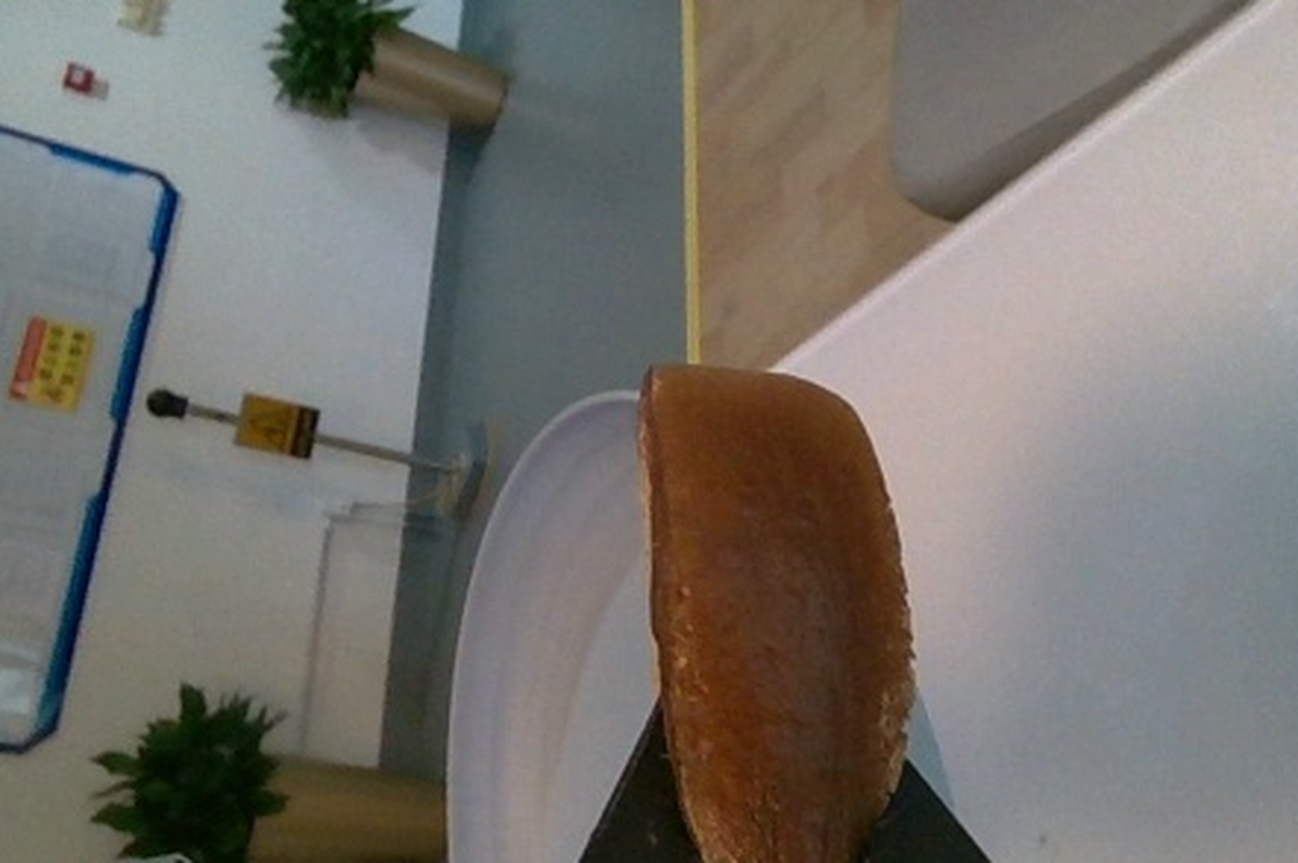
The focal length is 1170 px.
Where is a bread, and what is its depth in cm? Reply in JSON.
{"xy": [782, 600], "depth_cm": 8.4}
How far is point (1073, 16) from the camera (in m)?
1.054
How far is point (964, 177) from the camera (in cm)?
115.6
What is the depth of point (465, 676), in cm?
33.8
